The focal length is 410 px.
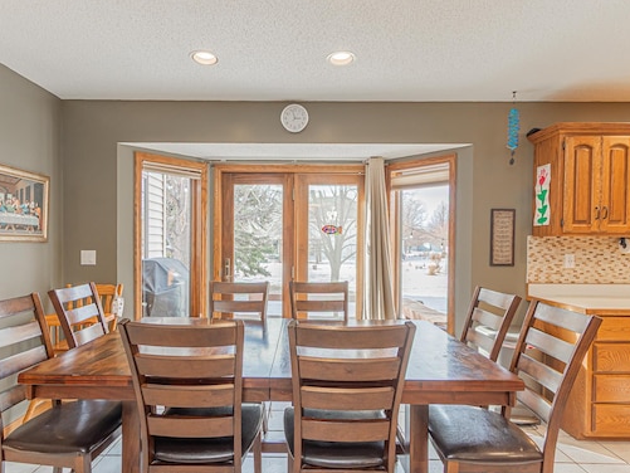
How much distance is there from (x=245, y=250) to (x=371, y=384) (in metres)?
2.82

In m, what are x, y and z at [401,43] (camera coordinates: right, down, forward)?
(0.51, -1.13, 2.44)

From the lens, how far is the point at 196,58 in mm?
2613

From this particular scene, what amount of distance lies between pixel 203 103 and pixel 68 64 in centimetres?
99

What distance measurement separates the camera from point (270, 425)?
9.32ft

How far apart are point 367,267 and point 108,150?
2518 millimetres

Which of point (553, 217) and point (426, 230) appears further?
point (426, 230)

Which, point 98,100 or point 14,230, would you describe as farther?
point 98,100

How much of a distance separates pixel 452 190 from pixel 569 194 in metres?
0.85

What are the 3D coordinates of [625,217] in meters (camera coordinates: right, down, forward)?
(2.26, -0.14, 3.05)

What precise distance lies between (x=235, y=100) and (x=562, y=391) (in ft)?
9.72

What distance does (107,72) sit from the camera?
9.23 ft

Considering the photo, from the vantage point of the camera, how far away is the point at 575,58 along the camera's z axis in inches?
104

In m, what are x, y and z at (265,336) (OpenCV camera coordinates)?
(-0.27, 0.56, 2.24)

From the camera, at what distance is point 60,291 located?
79.9 inches

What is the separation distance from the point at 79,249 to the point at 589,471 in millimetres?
3877

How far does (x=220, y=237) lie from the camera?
407 cm

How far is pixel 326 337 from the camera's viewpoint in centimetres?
138

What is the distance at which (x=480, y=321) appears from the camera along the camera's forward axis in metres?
2.24

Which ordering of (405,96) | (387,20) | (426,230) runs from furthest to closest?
(426,230) → (405,96) → (387,20)

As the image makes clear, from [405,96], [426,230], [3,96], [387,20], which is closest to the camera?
[387,20]

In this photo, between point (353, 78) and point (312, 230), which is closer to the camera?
point (353, 78)

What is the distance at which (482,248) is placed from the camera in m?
3.41
